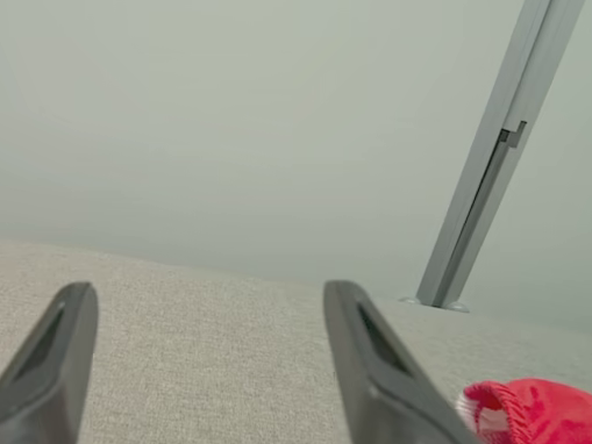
camera to the surface at column 394, row 57 distance pls
Round it. Tell me briefly. Answer: Around 28 in.
Is the surface at column 40, row 295 more than 10 in from where the picture was taken? Answer: yes
Of the surface at column 54, row 357 and the surface at column 328, row 101, which lies nearer to the camera? Tell me briefly. Answer: The surface at column 54, row 357 sits closer.
Does the surface at column 14, row 162 fall at a range of less than 13 in from the camera? Answer: no
The surface at column 115, row 427 or the surface at column 38, row 28, which one's closer? Tell me briefly. Answer: The surface at column 115, row 427 sits closer.
